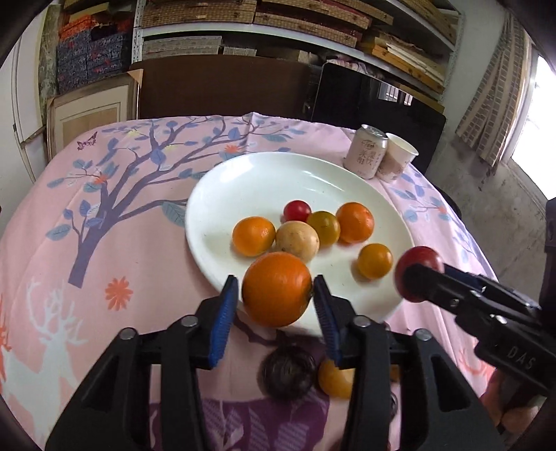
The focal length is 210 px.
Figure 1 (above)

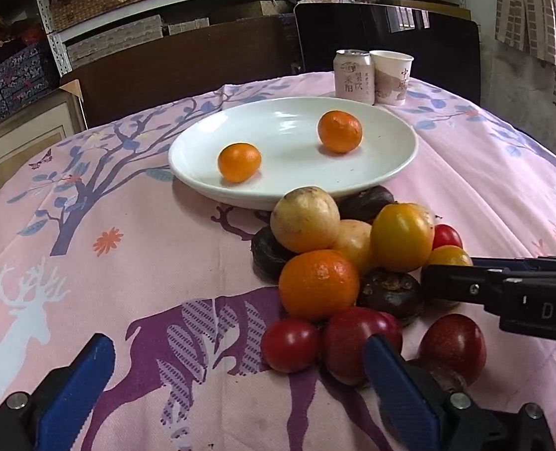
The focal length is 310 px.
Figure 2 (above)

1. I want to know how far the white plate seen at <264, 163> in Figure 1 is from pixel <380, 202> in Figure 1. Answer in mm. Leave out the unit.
172
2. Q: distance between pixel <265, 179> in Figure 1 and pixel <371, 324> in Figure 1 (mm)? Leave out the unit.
238
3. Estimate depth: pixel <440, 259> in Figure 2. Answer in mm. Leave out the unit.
161
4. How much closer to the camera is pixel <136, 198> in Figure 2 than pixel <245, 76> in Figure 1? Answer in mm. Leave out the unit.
524
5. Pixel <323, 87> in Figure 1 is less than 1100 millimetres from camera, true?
yes
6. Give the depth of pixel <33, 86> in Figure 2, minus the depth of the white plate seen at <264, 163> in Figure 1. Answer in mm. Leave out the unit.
606
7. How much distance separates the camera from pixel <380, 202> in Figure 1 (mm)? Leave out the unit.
274
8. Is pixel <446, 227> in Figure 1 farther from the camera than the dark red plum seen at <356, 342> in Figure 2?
yes
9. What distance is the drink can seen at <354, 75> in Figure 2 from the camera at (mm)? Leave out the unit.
417
